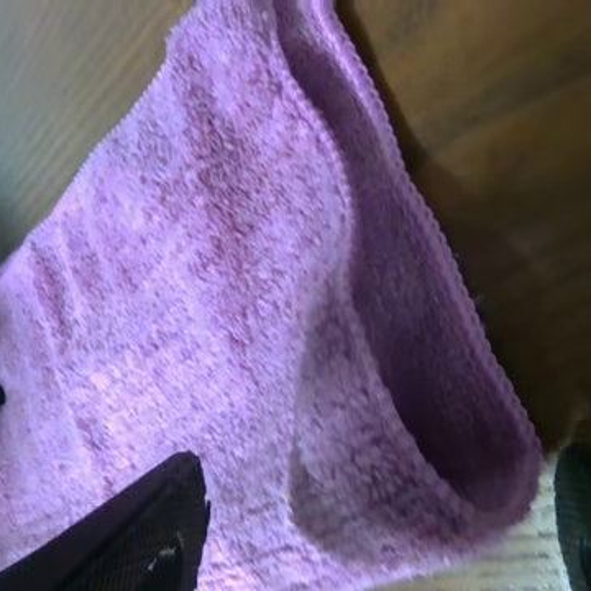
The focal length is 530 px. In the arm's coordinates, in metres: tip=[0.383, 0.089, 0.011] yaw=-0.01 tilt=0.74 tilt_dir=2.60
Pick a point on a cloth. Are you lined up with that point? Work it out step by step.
Cloth: pixel (224, 317)
Spot straight below the gripper: (421, 460)
Offset right in the picture ≈ -0.061 m
Offset up in the picture ≈ 0.023 m
Picture right, in the arm's axes = (cos(yaw), sin(yaw)) = (cos(-0.01), sin(-0.01)) = (1.000, -0.010)
Picture up, in the arm's axes = (-sin(yaw), cos(yaw)) = (0.010, 1.000)
Move = offset right × picture right + offset up × picture up = -0.061 × (1.000, -0.010) + 0.023 × (0.010, 1.000) = (-0.061, 0.024) m
New position = tip + move = (0.383, 0.089) + (-0.061, 0.024) = (0.322, 0.113) m
Distance to move = √((-0.061)² + 0.024²) = 0.066 m
Lined up (within 0.02 m)? 0.066 ≥ 0.02, so no
